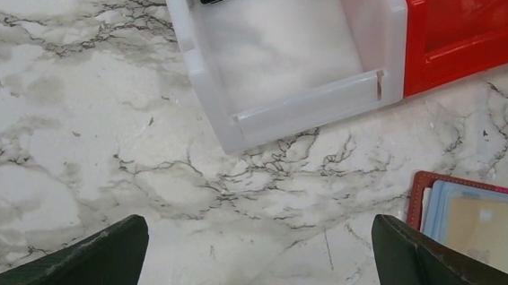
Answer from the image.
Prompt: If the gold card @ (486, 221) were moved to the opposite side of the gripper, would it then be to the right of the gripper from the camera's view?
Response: no

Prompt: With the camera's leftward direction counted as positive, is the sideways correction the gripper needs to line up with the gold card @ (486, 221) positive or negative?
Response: negative

